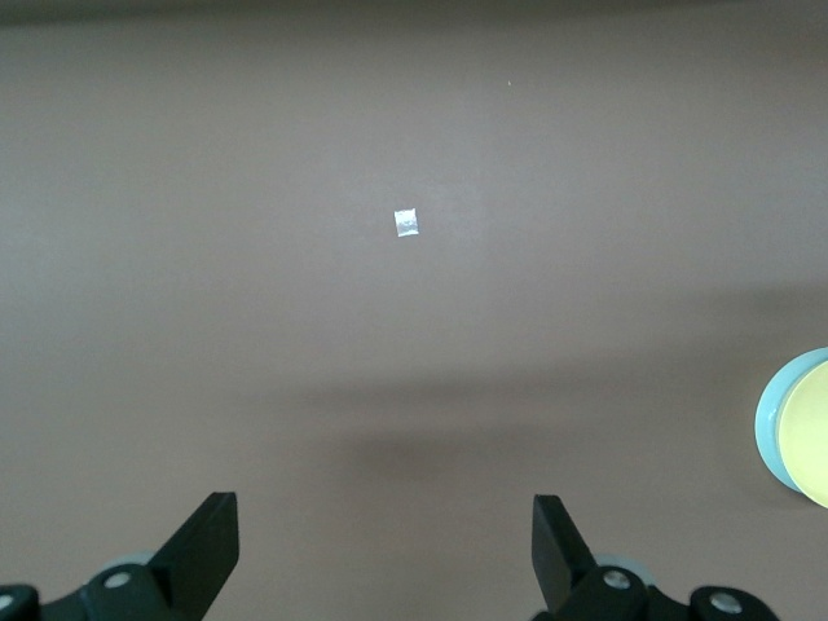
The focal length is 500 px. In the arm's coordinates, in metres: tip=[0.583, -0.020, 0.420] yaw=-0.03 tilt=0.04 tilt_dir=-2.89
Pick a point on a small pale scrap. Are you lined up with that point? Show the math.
Small pale scrap: at (406, 219)
Where the gripper would land: (423, 333)
Offset right in the image ≈ -0.017 m
Offset up in the image ≈ 0.133 m
Image right, in the arm's axes = (cos(yaw), sin(yaw)) = (cos(-0.03), sin(-0.03)) = (1.000, -0.030)
Image up, in the arm's axes = (-sin(yaw), cos(yaw)) = (0.030, 1.000)
Move = offset right × image right + offset up × image up = -0.017 × (1.000, -0.030) + 0.133 × (0.030, 1.000) = (-0.013, 0.134) m
Target = tip + move = (0.583, -0.020) + (-0.013, 0.134) = (0.570, 0.114) m
Length of the move = √((-0.013)² + 0.134²) = 0.135 m
Lined up (within 0.02 m)? 0.135 ≥ 0.02, so no
